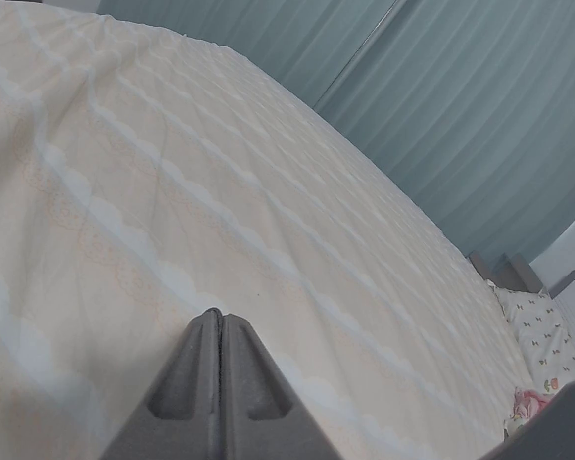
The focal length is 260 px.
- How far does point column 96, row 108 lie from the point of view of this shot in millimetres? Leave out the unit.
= 160
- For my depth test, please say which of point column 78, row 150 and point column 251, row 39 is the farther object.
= point column 251, row 39
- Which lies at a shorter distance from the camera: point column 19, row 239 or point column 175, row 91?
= point column 19, row 239
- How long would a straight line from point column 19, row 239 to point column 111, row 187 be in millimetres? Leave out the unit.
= 67
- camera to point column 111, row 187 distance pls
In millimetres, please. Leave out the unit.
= 133
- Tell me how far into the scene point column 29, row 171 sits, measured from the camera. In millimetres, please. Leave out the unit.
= 93
